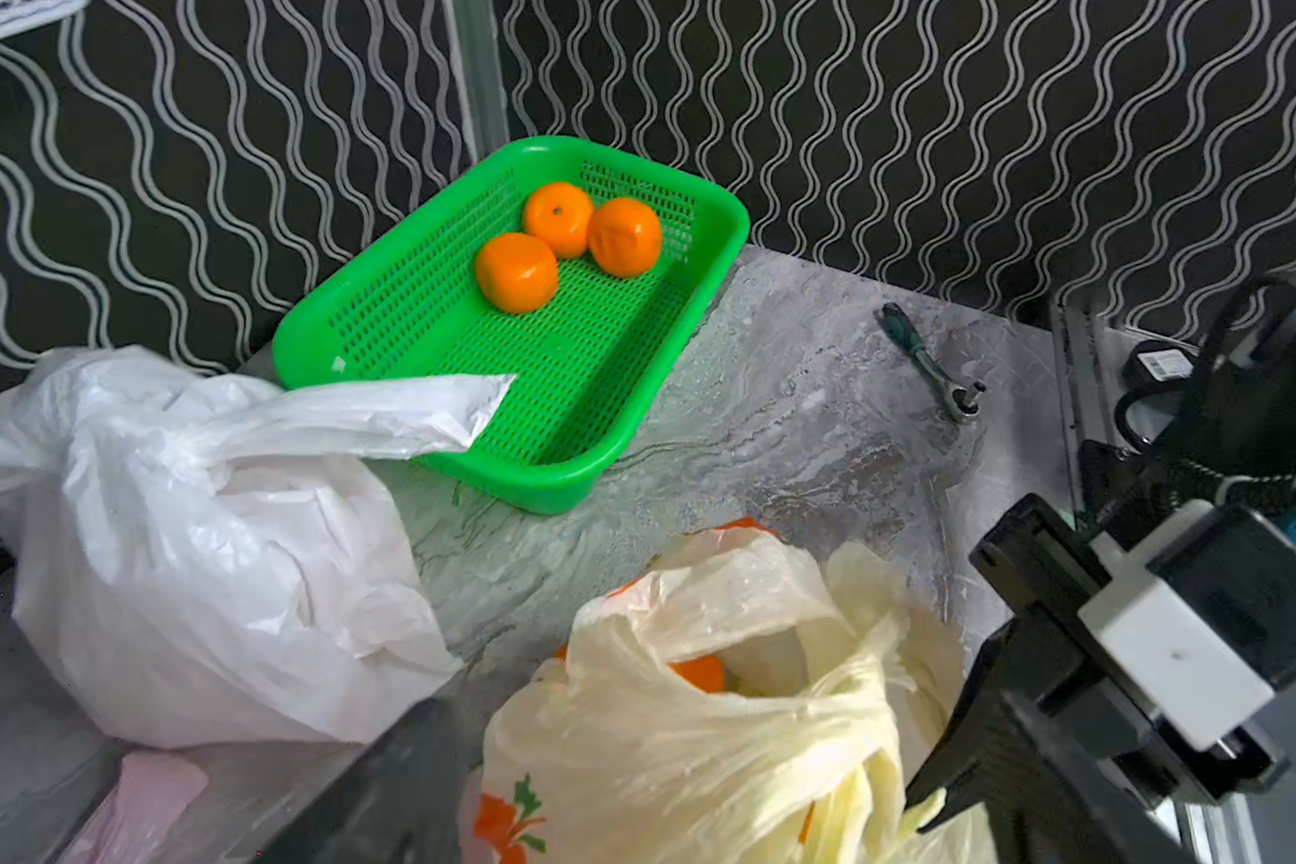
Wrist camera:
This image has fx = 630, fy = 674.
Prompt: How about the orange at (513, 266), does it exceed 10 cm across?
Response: no

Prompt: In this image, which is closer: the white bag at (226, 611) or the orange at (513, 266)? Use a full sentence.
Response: Between the white bag at (226, 611) and the orange at (513, 266), the one that comes first in depth is the white bag.

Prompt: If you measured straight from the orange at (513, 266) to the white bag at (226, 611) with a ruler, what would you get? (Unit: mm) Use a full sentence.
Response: In the real scene, the orange at (513, 266) and the white bag at (226, 611) are separated by 376 mm, point to point.

